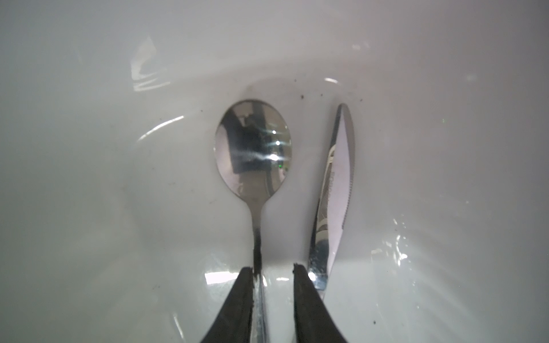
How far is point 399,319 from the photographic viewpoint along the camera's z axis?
0.370 feet

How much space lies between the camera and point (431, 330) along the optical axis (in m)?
0.113

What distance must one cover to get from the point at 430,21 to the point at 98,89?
153 mm

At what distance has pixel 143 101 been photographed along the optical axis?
0.279 ft

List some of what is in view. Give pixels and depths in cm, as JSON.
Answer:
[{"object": "spoon", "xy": [253, 148], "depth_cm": 8.7}]

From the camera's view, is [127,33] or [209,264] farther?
[209,264]

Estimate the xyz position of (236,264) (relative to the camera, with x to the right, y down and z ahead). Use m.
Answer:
(-0.018, 0.050, 0.104)

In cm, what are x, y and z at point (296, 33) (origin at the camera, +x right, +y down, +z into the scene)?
(1.1, -5.5, 8.6)

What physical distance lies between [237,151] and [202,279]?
0.068 meters

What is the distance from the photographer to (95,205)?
92mm

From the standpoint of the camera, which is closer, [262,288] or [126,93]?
[126,93]

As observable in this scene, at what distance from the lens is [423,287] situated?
11.0 cm

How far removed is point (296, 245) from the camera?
10.5 cm

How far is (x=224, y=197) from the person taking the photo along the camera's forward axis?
9.7 centimetres

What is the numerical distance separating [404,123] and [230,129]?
0.086 metres

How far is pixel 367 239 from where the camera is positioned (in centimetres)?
10.6

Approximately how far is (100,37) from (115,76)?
15 millimetres
